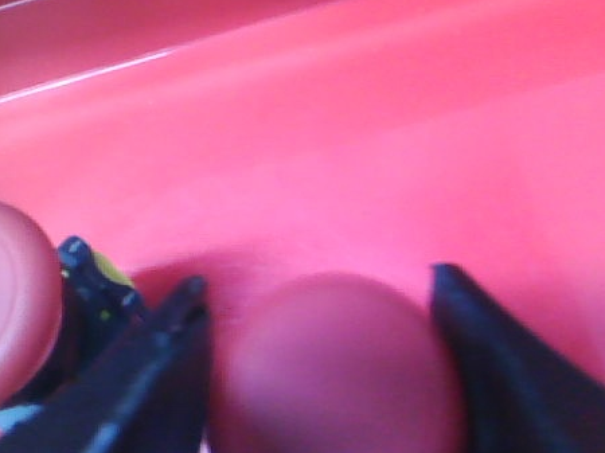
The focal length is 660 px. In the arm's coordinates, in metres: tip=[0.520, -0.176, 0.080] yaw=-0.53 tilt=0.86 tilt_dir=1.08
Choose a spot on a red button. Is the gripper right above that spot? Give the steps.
Red button: at (338, 385)
Spot straight below the gripper: (330, 322)
Offset right in the image ≈ 0.002 m
Offset up in the image ≈ -0.014 m
Image right, in the arm's axes = (cos(yaw), sin(yaw)) = (cos(-0.53), sin(-0.53)) = (0.863, -0.506)
Image up, in the arm's axes = (-sin(yaw), cos(yaw)) = (0.506, 0.863)
Move = offset right × image right + offset up × image up = 0.002 × (0.863, -0.506) + (-0.014) × (0.506, 0.863) = (-0.005, -0.013) m
Goal = tip + move = (0.520, -0.176) + (-0.005, -0.013) = (0.515, -0.189) m
Length of the move = √((-0.005)² + (-0.013)²) = 0.014 m
Lined up (within 0.02 m)? 0.014 < 0.02, so yes
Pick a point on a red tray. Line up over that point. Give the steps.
Red tray: at (425, 102)
Spot straight below the gripper: (330, 322)
Offset right in the image ≈ 0.029 m
Offset up in the image ≈ 0.081 m
Image right, in the arm's axes = (cos(yaw), sin(yaw)) = (cos(-0.53), sin(-0.53)) = (0.863, -0.506)
Image up, in the arm's axes = (-sin(yaw), cos(yaw)) = (0.506, 0.863)
Move = offset right × image right + offset up × image up = 0.029 × (0.863, -0.506) + 0.081 × (0.506, 0.863) = (0.066, 0.055) m
Goal = tip + move = (0.520, -0.176) + (0.066, 0.055) = (0.586, -0.121) m
Length of the move = √(0.066² + 0.055²) = 0.086 m
Lined up already (within 0.02 m)? 0.086 ≥ 0.02, so no
